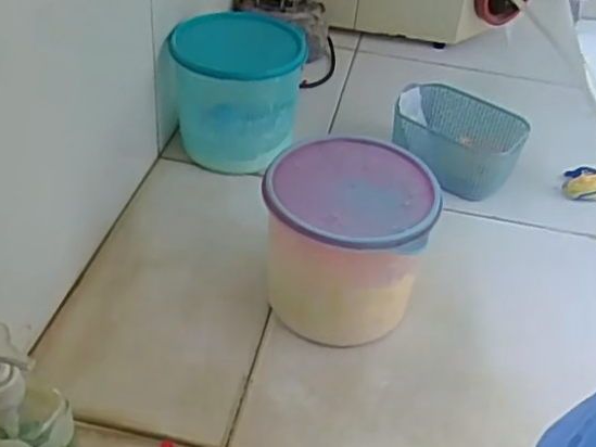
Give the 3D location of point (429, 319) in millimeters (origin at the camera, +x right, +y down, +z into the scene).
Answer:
(135, 99, 714)

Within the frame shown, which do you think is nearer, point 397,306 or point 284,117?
point 397,306

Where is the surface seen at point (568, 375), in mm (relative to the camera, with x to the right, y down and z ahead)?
(273, 154, 700)

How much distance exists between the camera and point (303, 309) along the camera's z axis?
0.686 m

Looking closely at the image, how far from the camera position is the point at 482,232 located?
0.844m

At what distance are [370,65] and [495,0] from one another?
0.780ft

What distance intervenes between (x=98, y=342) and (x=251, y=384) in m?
0.160

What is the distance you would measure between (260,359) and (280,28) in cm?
44.7

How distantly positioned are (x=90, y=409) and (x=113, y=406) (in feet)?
0.065

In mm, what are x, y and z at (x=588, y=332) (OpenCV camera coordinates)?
(307, 115, 731)

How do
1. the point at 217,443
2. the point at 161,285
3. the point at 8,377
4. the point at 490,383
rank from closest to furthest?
the point at 8,377, the point at 217,443, the point at 490,383, the point at 161,285

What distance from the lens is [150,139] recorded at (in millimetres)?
905

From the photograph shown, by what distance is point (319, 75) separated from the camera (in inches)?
45.94

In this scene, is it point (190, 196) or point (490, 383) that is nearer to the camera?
point (490, 383)

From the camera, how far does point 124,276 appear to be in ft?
2.510

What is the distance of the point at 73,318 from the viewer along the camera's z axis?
2.350 feet

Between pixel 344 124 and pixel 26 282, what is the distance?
0.493m

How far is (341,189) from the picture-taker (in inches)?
25.47

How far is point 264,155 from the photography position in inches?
34.69

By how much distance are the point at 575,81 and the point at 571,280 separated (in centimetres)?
53.4

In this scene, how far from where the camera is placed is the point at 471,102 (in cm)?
91.8

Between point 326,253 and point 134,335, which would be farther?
point 134,335

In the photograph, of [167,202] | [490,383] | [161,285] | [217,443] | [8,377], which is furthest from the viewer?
[167,202]
